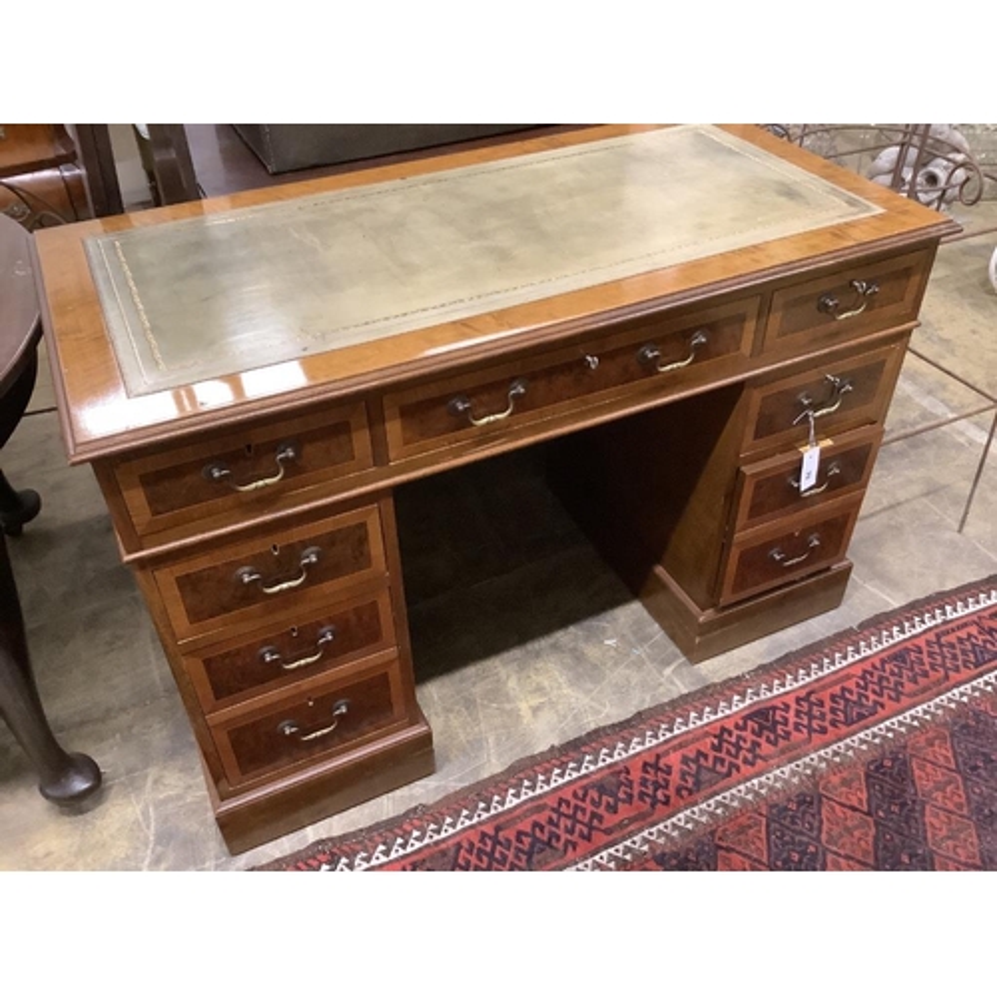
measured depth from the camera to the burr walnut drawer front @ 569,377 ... 5.7 ft
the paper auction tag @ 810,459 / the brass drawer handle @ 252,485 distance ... 2.7 ft
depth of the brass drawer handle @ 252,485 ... 5.3 ft
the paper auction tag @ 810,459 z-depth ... 6.6 ft
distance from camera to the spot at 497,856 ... 6.4 ft
